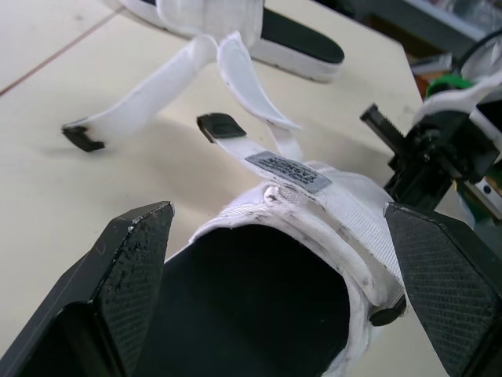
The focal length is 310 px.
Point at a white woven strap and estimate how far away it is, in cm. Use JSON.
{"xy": [216, 19], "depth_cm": 30.3}
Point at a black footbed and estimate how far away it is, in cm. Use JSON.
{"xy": [281, 31], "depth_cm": 34.5}
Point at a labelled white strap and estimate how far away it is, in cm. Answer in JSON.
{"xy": [131, 114], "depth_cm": 17.9}
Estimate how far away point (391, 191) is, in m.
0.217
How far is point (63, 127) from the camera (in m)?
0.179
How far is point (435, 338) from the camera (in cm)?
7.4
